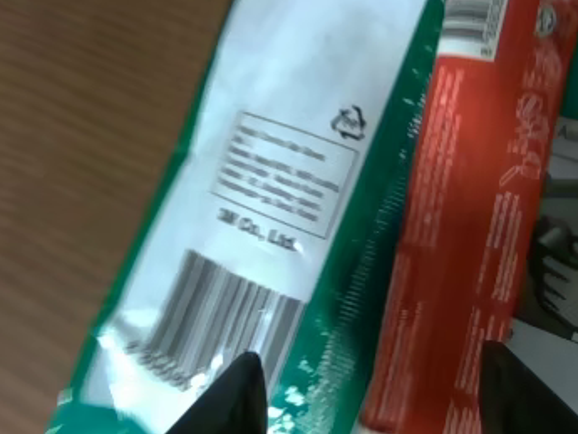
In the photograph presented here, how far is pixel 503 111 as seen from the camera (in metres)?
0.11

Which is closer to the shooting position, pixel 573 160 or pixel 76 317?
pixel 573 160

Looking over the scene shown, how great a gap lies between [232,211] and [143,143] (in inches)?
1.57

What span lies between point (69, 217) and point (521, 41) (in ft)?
0.43

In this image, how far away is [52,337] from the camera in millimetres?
164

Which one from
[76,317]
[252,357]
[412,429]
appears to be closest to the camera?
[252,357]

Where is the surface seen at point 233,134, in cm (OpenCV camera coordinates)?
(-1.4, -2.1, 14.2)

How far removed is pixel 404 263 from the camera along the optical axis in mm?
117

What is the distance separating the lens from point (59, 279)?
0.17 m

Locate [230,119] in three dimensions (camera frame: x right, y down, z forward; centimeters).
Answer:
(-1.5, -2.5, 14.3)

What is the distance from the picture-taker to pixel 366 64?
0.13m

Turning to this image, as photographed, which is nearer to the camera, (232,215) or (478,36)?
(478,36)

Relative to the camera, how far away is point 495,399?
8.1cm

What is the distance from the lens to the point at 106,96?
16.4 centimetres

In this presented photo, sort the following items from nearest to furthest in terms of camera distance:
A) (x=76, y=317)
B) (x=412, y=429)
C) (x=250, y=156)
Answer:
(x=412, y=429) < (x=250, y=156) < (x=76, y=317)

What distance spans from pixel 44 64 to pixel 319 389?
0.409 feet

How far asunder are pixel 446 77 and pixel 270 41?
47 mm

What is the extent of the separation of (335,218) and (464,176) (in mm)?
32

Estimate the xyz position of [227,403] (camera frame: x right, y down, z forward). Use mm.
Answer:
(-8, 25, 77)

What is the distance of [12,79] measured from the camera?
17.4 cm

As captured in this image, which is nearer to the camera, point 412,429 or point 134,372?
point 412,429

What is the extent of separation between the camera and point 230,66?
144 mm
